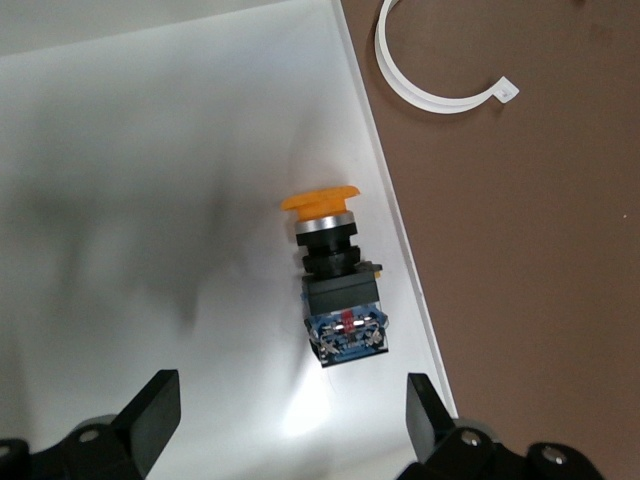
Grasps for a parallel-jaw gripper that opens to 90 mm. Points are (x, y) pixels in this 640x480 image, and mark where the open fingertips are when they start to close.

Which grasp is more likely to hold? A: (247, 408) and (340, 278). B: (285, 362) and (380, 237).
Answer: B

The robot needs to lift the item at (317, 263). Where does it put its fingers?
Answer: [[282, 284], [392, 260]]

